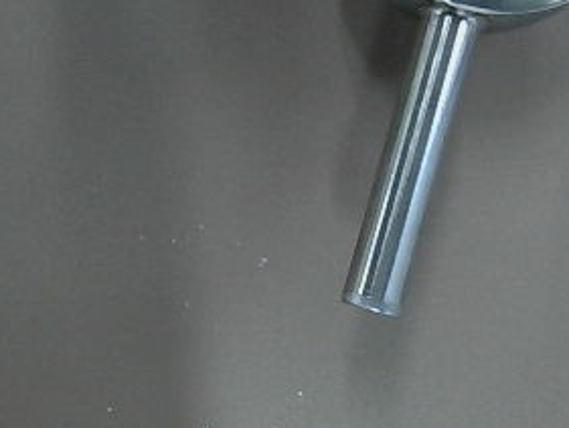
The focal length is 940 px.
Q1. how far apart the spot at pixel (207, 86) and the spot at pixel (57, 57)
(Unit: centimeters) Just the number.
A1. 5.6

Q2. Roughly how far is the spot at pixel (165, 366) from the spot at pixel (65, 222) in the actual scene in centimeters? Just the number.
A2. 6.4

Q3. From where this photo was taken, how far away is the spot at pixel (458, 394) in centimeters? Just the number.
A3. 34.0

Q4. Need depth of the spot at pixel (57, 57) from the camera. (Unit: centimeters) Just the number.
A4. 33.9

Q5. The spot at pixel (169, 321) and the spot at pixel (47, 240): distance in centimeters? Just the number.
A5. 5.4

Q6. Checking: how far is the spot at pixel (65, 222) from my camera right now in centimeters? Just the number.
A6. 33.9

